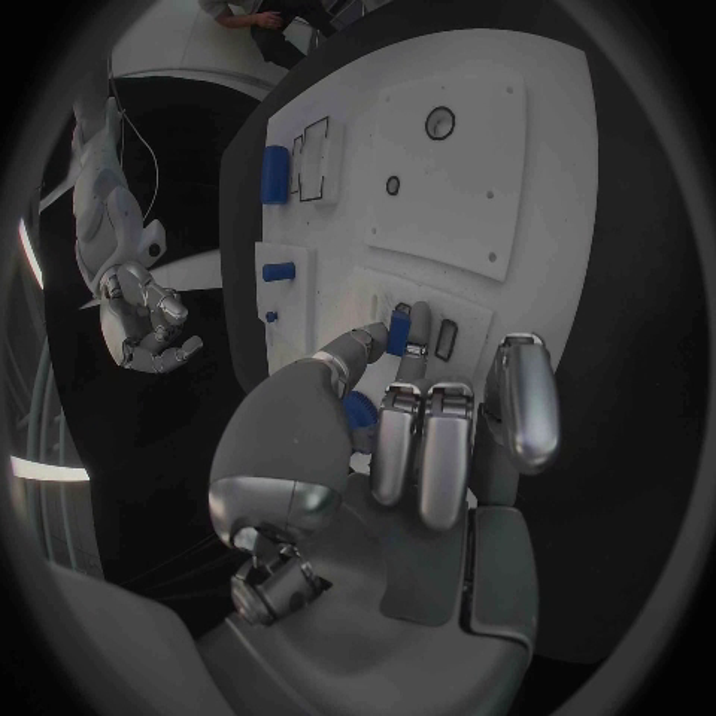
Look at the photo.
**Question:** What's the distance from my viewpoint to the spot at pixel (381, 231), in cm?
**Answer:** Estimated at 14.9 centimetres.

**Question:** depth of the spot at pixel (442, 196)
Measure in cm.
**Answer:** Maybe 11.2 centimetres.

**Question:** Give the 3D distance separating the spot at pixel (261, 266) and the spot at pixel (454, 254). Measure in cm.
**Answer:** I get 27.9 centimetres.

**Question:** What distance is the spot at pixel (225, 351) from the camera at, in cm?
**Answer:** Approximately 127.6 centimetres.

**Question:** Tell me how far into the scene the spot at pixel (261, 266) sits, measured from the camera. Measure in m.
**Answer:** The camera is 0.283 metres from the spot at pixel (261, 266).

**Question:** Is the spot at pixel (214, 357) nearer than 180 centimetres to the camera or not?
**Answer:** Yep.

